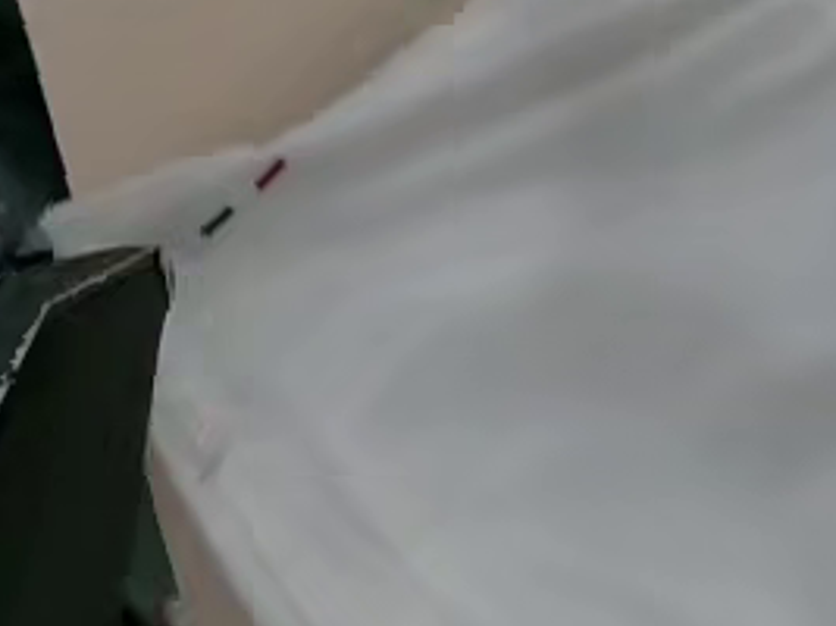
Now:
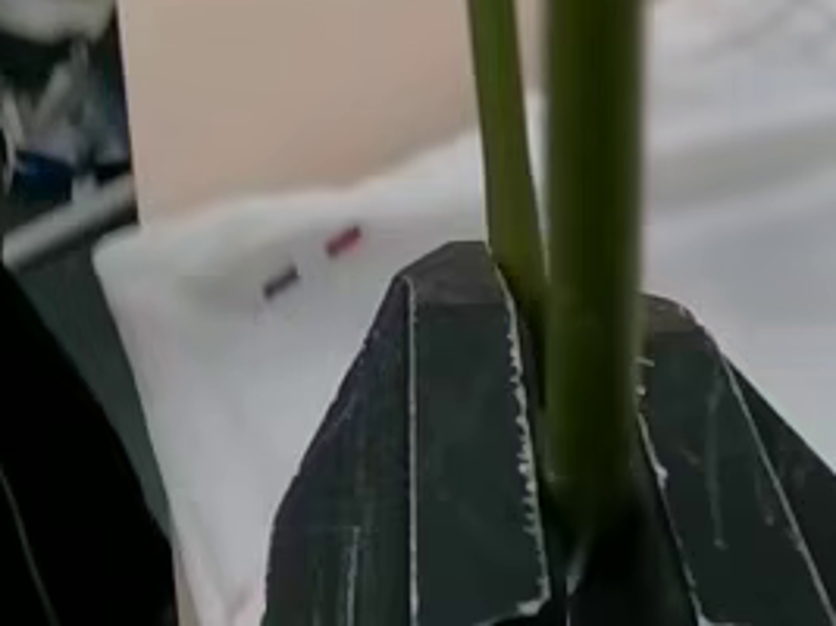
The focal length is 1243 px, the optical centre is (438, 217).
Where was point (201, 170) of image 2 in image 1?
[128, 151]
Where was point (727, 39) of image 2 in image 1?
out of view
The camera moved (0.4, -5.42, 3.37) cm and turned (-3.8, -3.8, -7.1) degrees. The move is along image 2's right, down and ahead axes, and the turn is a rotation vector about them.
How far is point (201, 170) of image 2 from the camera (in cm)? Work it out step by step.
Same point in image 1: (128, 151)
Lens distortion: small
With the camera's turn undone = (128, 151) rotated by (3.8, 3.8, 7.1) degrees = (228, 37)
Shift in y = 37 - 170 = -133 px
Pixels from centre = 37 - 217 = -180 px
Depth = (focal length * move down - pixels from centre * move ahead) / shift = (1243 * (-5.42) - (-180) * 3.37) / (-133) = (-6737.06 - (-606.6)) / (-133) = -6130.46 / (-133) = 46.1 cm
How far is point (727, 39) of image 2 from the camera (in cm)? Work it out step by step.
Same point in image 1: out of view, so can't triangulate
Depth by eye ~ 38.1 cm
